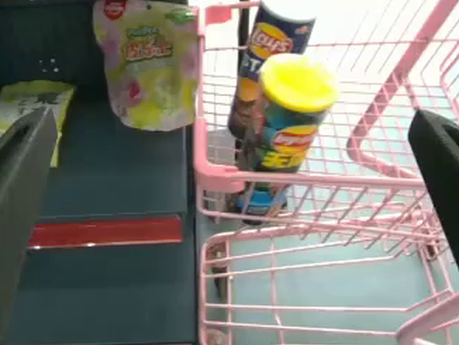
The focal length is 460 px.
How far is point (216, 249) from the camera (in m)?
1.097
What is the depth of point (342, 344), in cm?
104.1
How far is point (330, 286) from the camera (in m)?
1.138
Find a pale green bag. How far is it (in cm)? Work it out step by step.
Pixel: (148, 64)
Endpoints: (145, 0), (145, 130)
Span in pixels = 130 − 0 = 130 px
Physical span ≈ 20.2 cm
Depth = focal length × physical span ÷ span in pixels = 460 × 20.2 ÷ 130 = 71.5 cm
